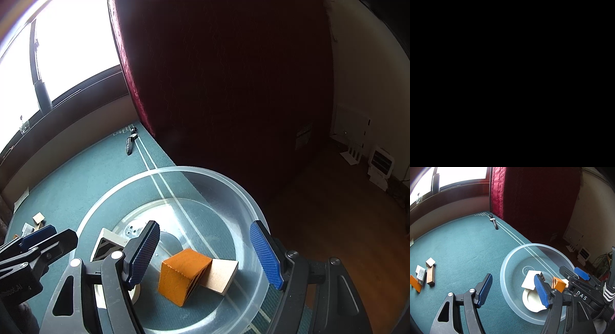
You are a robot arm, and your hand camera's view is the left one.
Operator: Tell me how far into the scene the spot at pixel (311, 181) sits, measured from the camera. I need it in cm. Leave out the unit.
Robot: 101.5
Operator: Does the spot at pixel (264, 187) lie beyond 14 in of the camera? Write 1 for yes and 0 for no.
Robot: 1
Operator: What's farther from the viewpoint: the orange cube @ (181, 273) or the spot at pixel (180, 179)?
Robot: spot at pixel (180, 179)
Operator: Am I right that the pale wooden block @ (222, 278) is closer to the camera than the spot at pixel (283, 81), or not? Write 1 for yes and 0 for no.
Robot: 1
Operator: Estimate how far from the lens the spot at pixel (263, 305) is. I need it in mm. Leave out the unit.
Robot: 97
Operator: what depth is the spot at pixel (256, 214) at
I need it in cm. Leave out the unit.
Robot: 13.2
